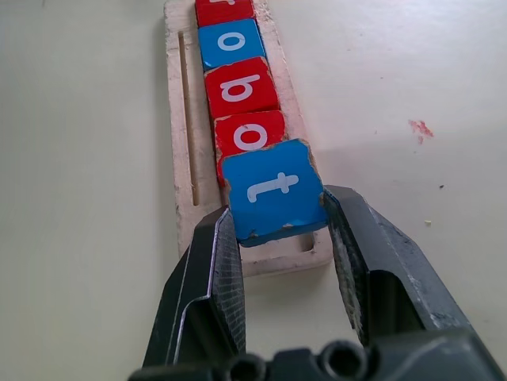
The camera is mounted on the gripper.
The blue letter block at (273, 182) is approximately 3 cm in width.
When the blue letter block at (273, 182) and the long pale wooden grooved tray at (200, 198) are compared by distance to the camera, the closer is the blue letter block.
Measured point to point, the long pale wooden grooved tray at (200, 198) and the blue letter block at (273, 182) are 4 cm apart.
